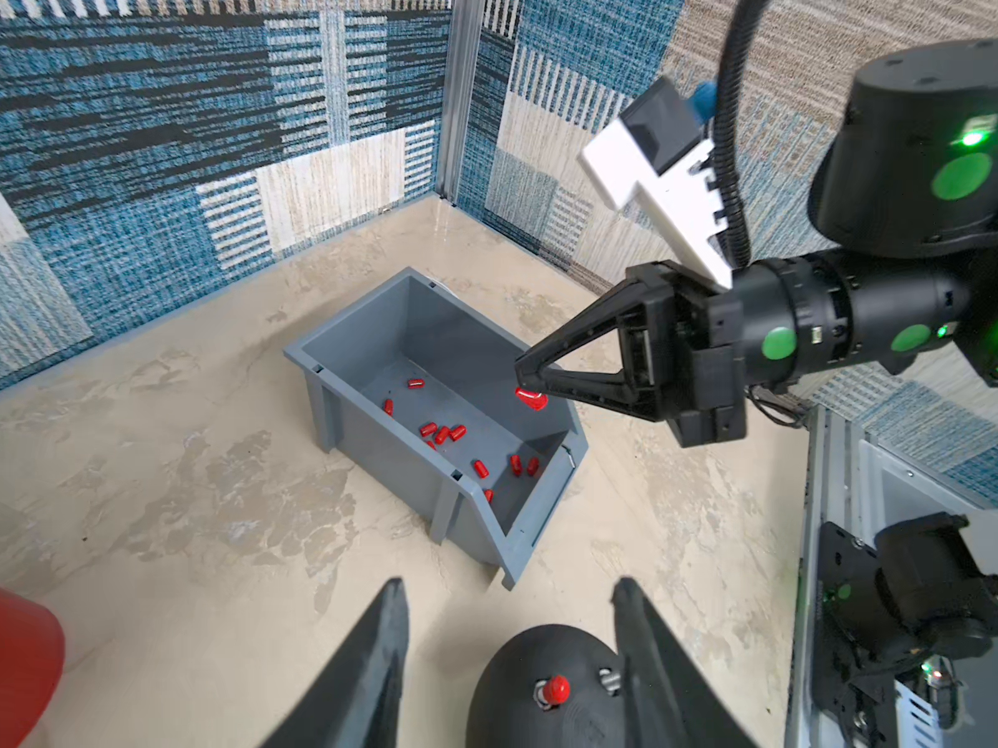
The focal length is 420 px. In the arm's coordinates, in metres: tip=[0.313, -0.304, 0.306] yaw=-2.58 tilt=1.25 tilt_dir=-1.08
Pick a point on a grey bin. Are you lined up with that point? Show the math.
Grey bin: pixel (375, 454)
Going straight down, the gripper lands at: (427, 738)
Offset right in the picture: about -0.074 m
Offset up in the picture: about 0.172 m
Picture right, in the arm's axes = (cos(yaw), sin(yaw)) = (cos(-2.58), sin(-2.58)) = (-0.846, -0.533)
Picture up, in the arm's axes = (-sin(yaw), cos(yaw)) = (0.533, -0.846)
Move = offset right * picture right + offset up * picture up = -0.074 * (-0.846, -0.533) + 0.172 * (0.533, -0.846) = (0.154, -0.106) m
New position = tip + move = (0.313, -0.304) + (0.154, -0.106) = (0.467, -0.410) m
Length of the move = sqrt(0.154^2 + (-0.106)^2) = 0.187 m
Lined up (within 0.02 m)? 0.187 >= 0.02, so no
